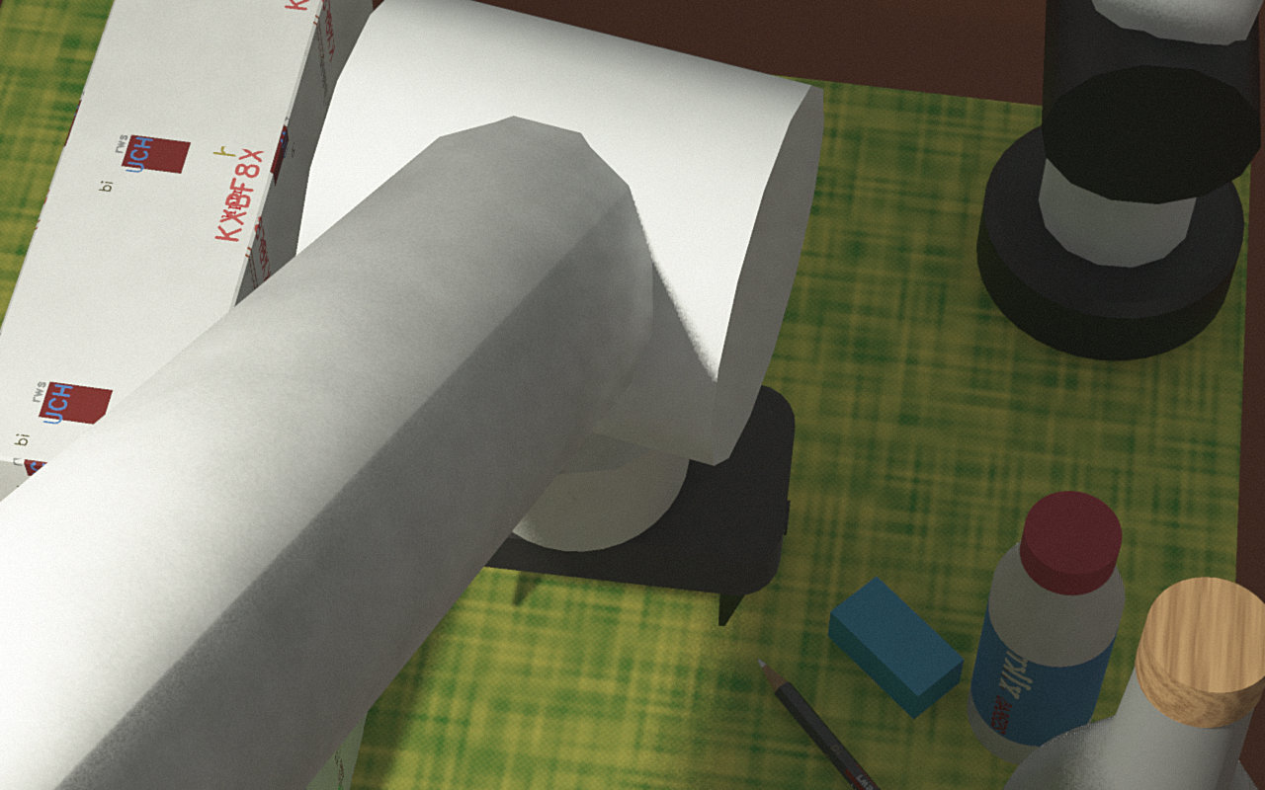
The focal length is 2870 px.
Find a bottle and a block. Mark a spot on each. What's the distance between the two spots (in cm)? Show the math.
Bottle: pixel (1048, 627), depth ~ 89.5 cm
Block: pixel (895, 647), depth ~ 97.3 cm
Offset in the image plane ~ 4.2 cm
Depth offset = 97.3 - 89.5 = 7.8 cm
Total distance = sqrt(offset in the image plane**2 + depth offset**2) = sqrt(4.2**2 + 7.8**2) = 8.9 cm
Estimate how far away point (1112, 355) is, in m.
1.05
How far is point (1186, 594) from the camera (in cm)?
65.7
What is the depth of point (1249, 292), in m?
2.23
